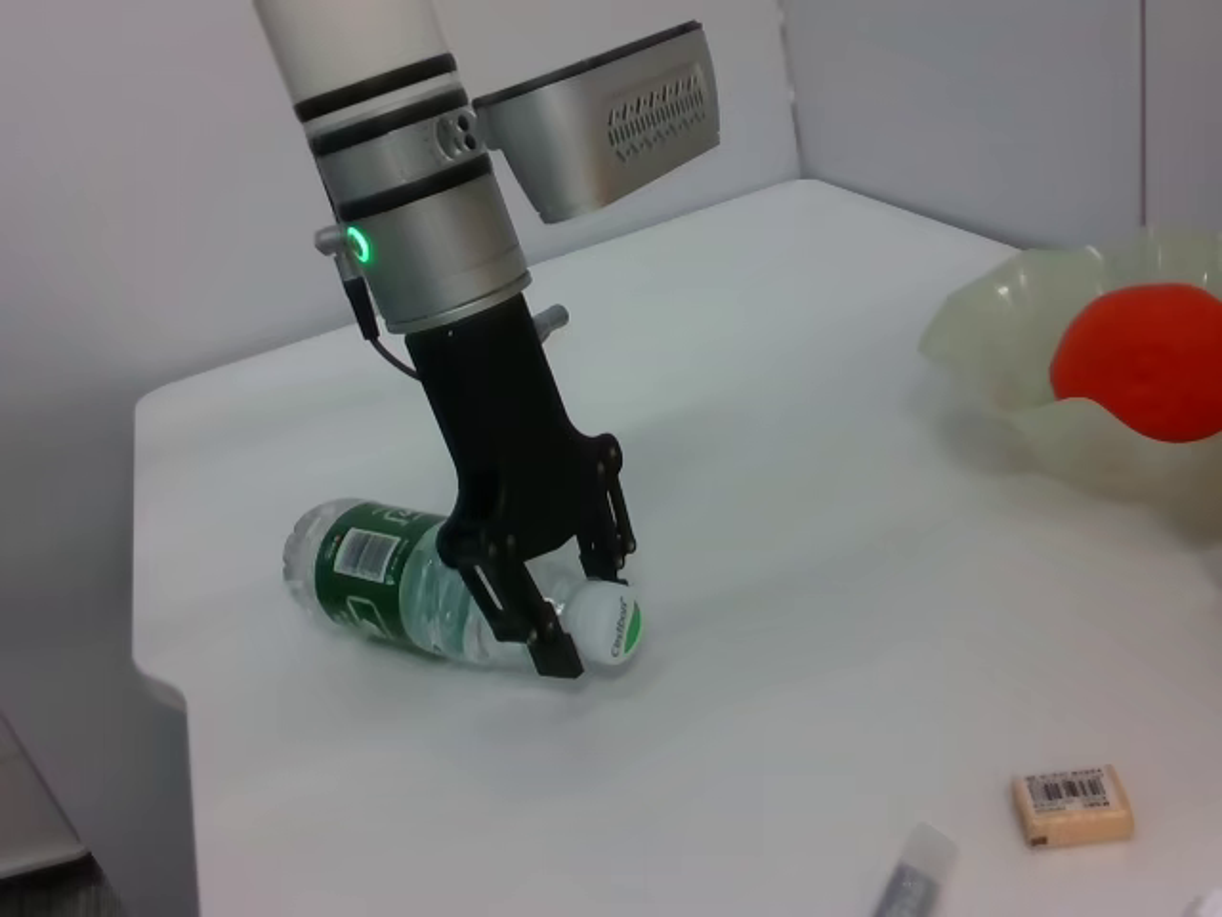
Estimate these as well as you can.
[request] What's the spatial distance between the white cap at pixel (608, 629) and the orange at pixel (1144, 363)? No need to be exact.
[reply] About 274 mm.
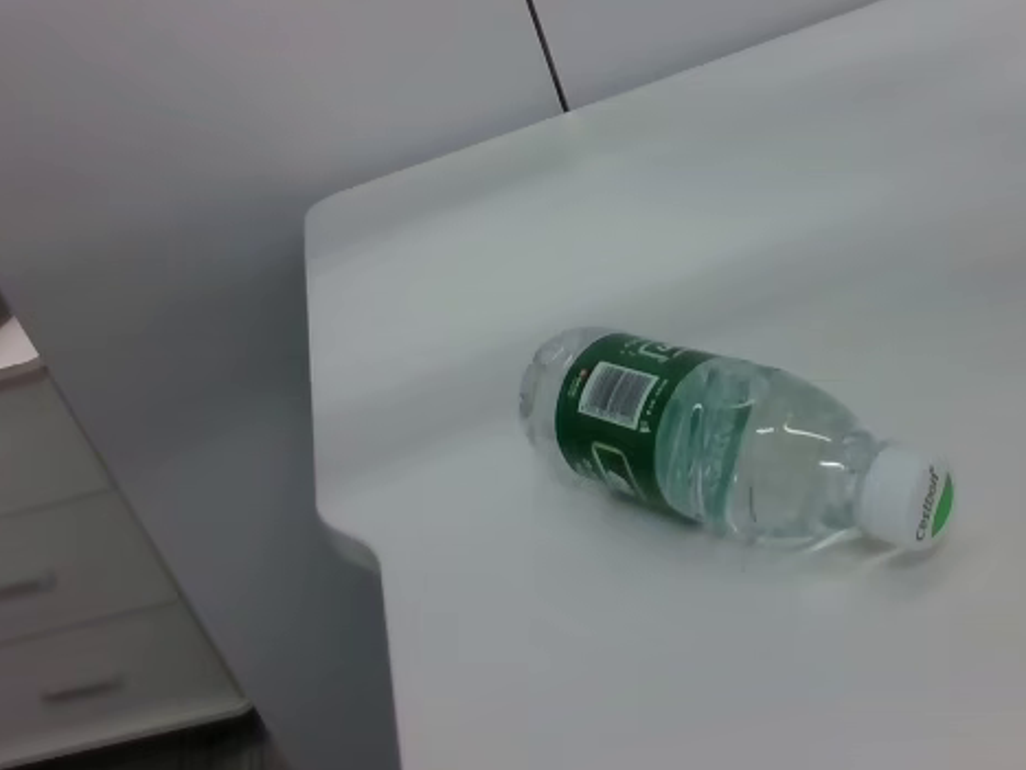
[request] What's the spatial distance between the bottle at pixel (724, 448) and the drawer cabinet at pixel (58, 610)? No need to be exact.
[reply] About 1264 mm.
